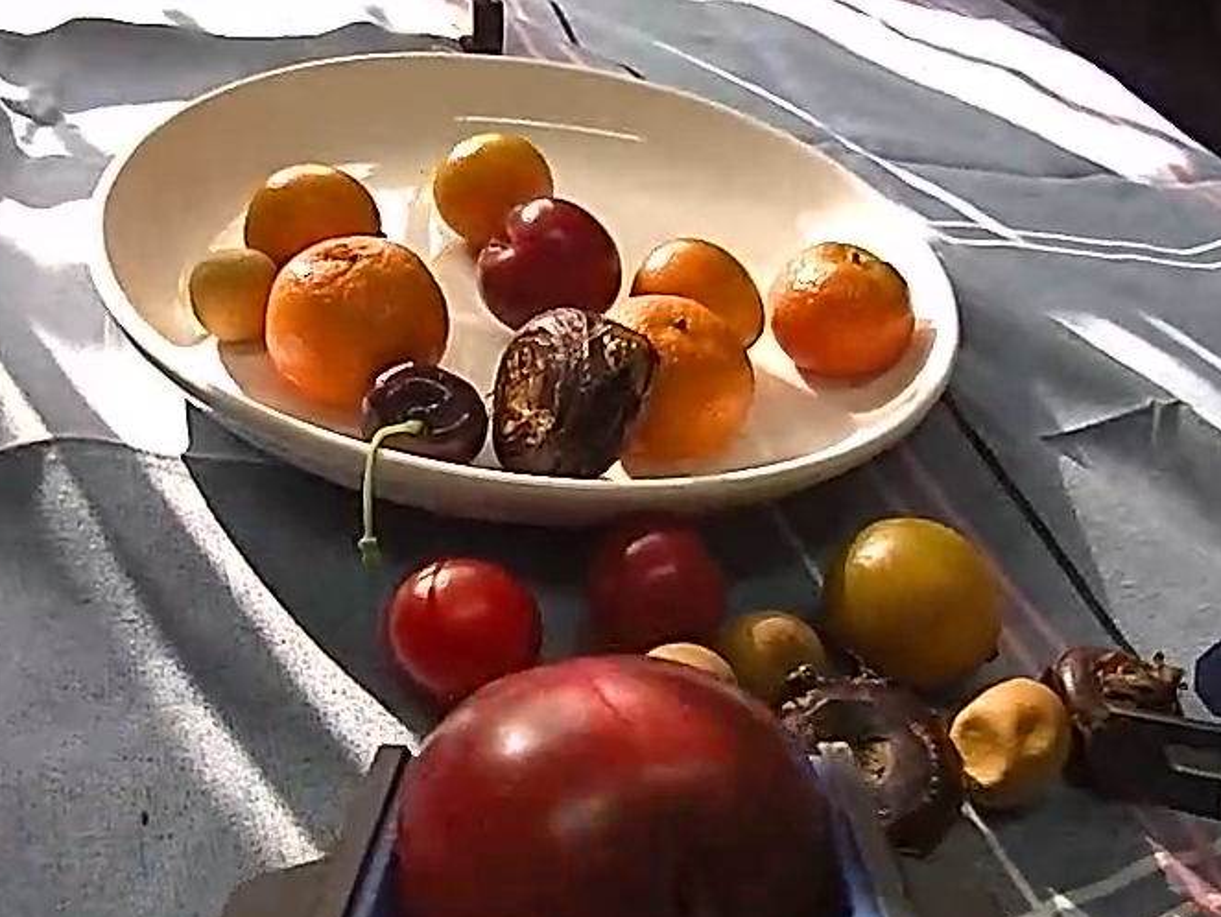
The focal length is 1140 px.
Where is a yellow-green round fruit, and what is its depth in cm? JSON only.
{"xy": [912, 598], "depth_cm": 23.7}
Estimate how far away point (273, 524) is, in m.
0.25
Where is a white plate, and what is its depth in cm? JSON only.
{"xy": [666, 166], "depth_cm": 41.4}
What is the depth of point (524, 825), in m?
0.10
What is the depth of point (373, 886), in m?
0.09
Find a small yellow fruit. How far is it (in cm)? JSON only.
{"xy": [1013, 733], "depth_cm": 21.9}
